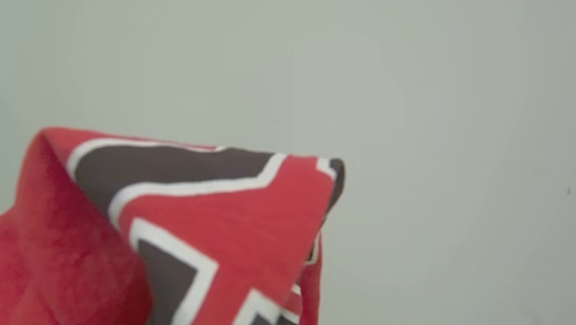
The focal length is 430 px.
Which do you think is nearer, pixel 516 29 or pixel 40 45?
pixel 516 29

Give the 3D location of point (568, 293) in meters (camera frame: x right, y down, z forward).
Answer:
(0.271, 0.128, 0.435)

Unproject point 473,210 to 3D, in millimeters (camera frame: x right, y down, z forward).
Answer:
(184, 50, 455)

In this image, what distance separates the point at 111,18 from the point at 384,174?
39.6 centimetres

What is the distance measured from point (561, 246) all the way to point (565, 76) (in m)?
0.157

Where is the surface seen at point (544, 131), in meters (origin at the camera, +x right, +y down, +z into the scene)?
(0.233, -0.026, 0.432)

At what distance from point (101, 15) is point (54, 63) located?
4.09 inches

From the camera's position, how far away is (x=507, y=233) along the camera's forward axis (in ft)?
1.467

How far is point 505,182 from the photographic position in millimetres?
445

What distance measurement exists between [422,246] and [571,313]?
0.495 ft

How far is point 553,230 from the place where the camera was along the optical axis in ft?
1.429

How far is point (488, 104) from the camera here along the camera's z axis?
443 millimetres

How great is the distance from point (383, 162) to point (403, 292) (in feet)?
0.479

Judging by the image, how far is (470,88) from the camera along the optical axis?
1.466ft

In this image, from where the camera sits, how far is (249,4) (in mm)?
500

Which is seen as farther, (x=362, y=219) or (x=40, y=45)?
(x=40, y=45)

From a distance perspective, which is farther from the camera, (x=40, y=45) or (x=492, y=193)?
(x=40, y=45)

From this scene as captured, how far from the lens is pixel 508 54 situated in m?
0.436

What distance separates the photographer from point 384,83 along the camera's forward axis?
0.468 m

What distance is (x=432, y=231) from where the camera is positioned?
0.466m

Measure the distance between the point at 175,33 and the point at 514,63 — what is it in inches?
14.33
